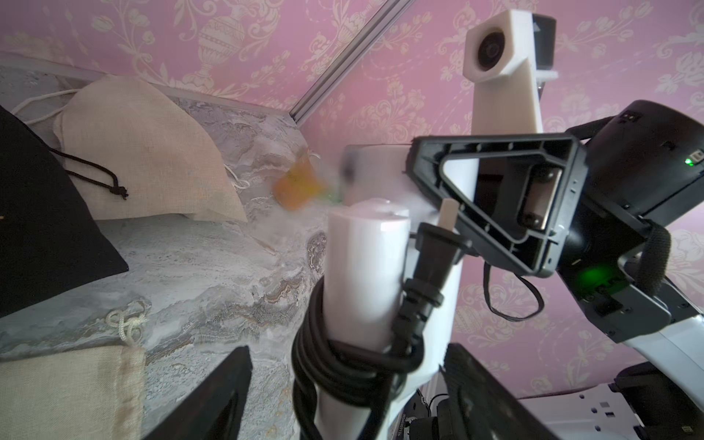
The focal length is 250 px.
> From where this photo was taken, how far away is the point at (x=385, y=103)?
roughly 68.6 centimeters
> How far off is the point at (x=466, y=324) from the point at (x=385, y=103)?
roughly 62.8 centimeters
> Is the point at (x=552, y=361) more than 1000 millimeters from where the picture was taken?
no
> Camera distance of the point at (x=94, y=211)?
roughly 25.0 centimeters
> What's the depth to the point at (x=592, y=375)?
roughly 59.9 centimeters
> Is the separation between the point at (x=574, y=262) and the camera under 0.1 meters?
no
